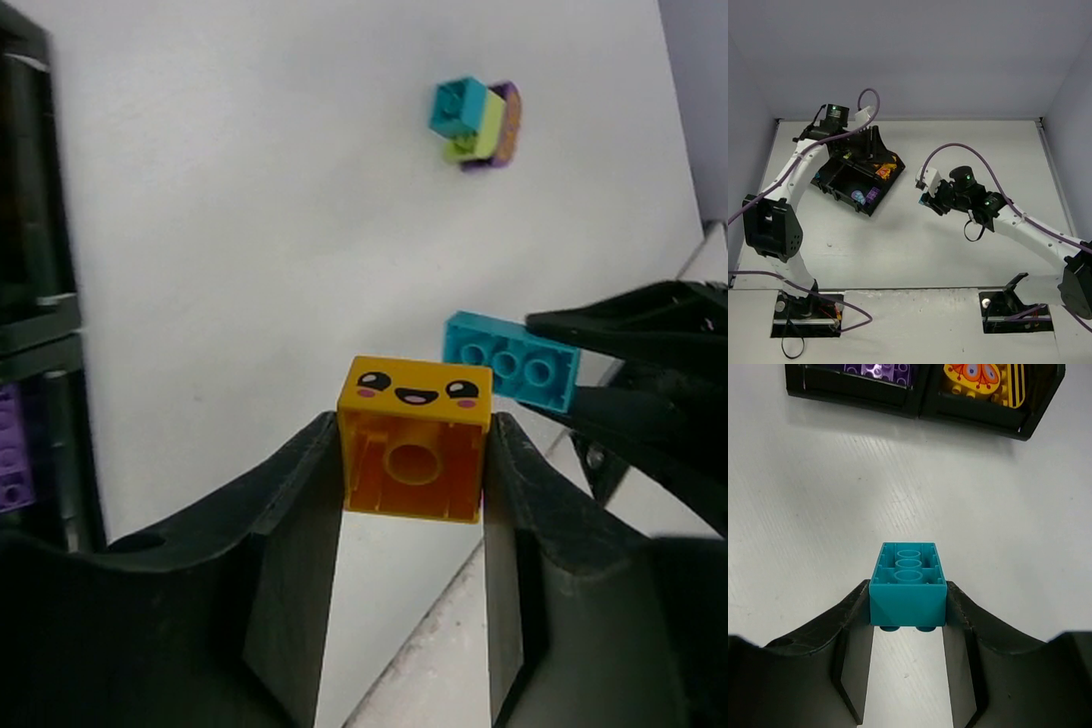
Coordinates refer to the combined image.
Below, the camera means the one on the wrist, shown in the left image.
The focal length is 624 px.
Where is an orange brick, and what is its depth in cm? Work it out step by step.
Pixel: (410, 442)
Opposite edges: (405, 517), (418, 361)
Apparent size = sqrt((418 - 405)^2 + (517 - 361)^2) = 157 px
True size: about 3.7 cm
Distance from the camera = focal length * true size / apparent size = 624 * 3.7 / 157 = 14.7 cm
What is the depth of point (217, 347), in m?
0.339
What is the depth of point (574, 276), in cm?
57.2
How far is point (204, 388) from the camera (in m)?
0.337
